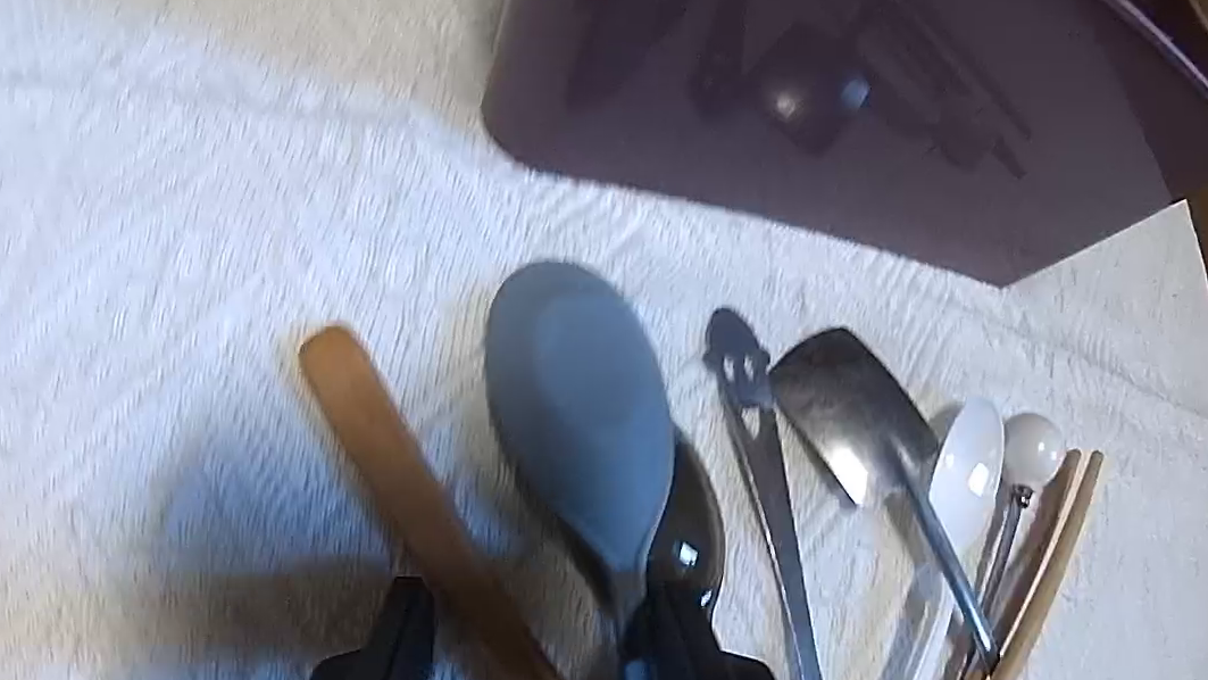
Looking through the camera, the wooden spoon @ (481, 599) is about 13cm away.
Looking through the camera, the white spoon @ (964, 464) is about 16cm away.
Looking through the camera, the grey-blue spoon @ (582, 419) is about 13cm away.
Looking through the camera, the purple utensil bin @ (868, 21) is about 10cm away.
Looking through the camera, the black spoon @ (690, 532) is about 14cm away.
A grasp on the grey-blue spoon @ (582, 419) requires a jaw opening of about 3cm.
